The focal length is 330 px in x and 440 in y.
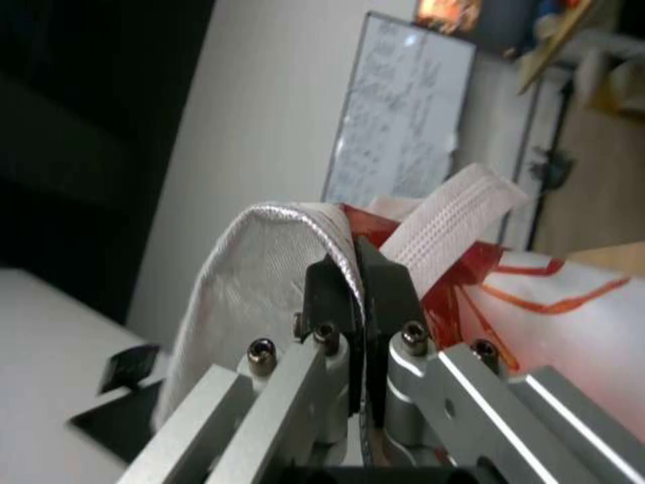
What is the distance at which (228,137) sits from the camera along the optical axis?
8.481 feet

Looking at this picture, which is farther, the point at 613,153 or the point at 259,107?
the point at 259,107

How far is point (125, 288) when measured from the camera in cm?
253.7

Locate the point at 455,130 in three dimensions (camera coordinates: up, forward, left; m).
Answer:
(0.626, 2.417, -0.981)

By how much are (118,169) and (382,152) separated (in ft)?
6.807

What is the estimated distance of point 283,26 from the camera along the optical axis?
260.3cm

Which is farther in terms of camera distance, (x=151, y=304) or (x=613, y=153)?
(x=151, y=304)

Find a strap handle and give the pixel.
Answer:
(450,216)

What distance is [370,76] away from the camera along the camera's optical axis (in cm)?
249.8

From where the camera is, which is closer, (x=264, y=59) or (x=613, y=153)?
(x=613, y=153)

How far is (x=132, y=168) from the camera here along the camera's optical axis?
2599 millimetres

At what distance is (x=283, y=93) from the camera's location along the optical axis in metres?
2.565

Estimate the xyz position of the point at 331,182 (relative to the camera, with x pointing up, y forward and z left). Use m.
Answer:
(0.344, 2.479, -0.063)

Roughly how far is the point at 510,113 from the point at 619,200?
3.486 feet

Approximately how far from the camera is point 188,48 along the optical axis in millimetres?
2667

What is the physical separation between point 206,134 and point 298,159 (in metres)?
0.768

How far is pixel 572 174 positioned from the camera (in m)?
2.341

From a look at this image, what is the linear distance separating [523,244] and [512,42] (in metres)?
1.861
